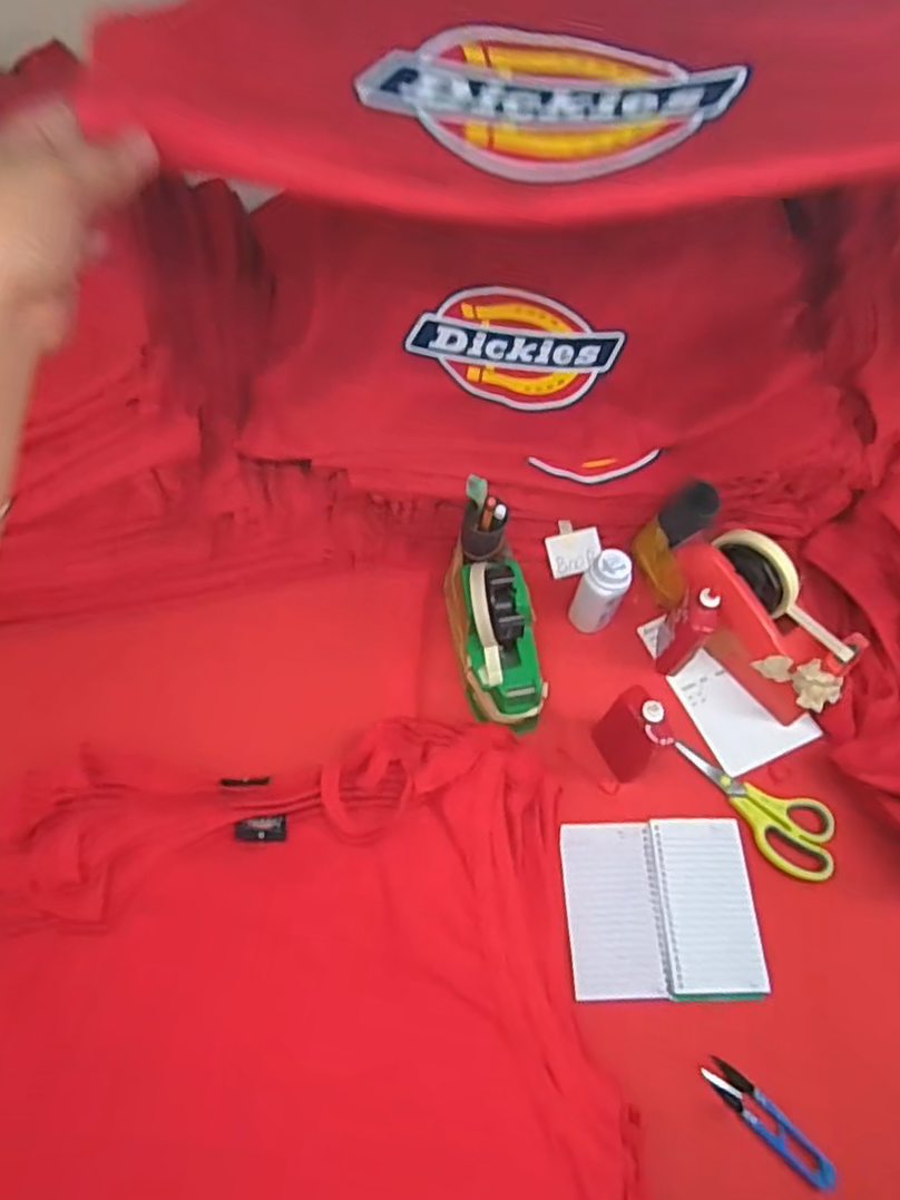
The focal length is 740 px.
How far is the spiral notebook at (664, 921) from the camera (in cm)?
61.0
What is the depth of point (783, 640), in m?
0.66
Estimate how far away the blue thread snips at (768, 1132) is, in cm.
54.8
